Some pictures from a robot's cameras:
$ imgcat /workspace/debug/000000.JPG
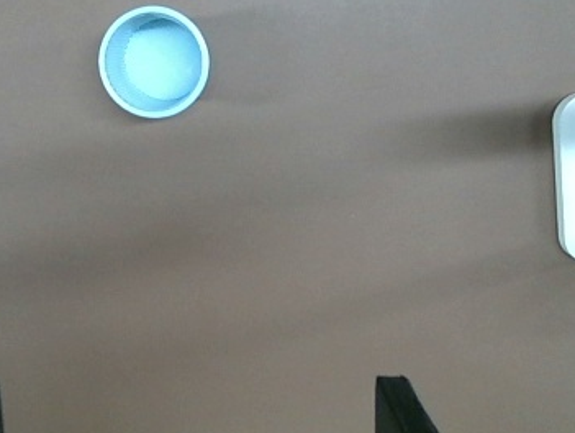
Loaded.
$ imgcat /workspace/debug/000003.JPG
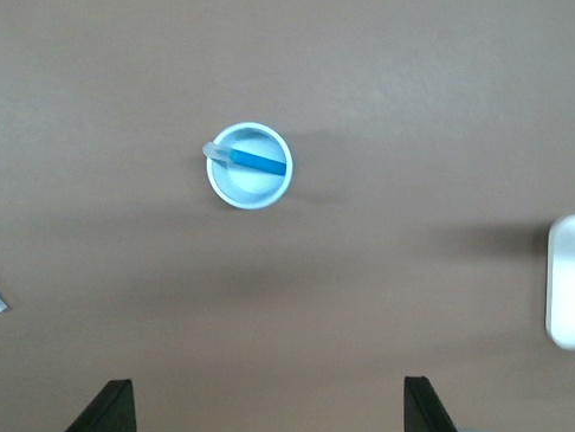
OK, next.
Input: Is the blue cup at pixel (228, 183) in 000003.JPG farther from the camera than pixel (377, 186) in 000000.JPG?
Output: No.
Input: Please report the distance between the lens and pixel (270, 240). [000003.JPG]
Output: Around 59.2 centimeters.
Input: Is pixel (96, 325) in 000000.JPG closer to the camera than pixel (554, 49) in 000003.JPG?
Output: No.
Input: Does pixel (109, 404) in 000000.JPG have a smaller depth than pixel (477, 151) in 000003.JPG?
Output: No.
